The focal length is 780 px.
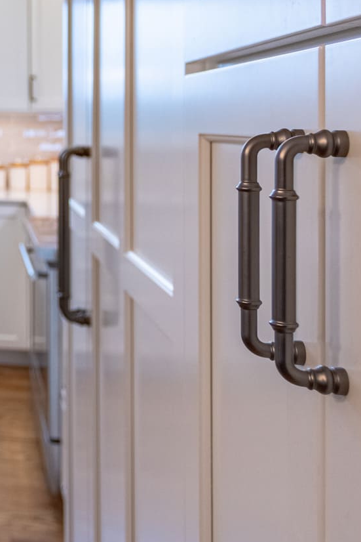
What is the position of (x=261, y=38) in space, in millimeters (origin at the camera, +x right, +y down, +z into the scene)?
(57, -163, 538)

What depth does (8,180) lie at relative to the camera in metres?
4.60

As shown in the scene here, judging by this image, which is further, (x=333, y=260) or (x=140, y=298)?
(x=140, y=298)

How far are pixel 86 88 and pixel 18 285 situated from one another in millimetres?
2874

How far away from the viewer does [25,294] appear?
13.9 ft

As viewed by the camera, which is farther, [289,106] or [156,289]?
[156,289]

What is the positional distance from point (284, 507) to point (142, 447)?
20.6 inches

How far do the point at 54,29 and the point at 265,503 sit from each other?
4010mm

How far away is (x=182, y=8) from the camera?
763 mm

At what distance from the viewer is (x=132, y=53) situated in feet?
3.42

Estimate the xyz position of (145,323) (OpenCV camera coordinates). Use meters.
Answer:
(-0.04, 0.06, 1.01)

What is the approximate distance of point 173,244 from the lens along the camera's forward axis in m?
0.84

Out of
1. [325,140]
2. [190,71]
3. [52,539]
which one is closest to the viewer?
[325,140]

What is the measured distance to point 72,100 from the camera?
1.72 metres

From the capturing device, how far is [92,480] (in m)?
1.49

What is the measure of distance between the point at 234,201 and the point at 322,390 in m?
0.22

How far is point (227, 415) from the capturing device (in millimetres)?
686

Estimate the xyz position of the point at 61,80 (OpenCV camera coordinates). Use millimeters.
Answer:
(-684, -1089, 4381)

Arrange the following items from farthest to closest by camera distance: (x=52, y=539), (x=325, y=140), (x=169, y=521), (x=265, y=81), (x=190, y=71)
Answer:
1. (x=52, y=539)
2. (x=169, y=521)
3. (x=190, y=71)
4. (x=265, y=81)
5. (x=325, y=140)

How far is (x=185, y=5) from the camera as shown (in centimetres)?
75

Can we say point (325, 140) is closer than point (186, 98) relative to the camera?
Yes

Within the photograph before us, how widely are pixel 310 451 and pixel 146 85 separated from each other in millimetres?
583

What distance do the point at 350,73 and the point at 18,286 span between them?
3951 mm
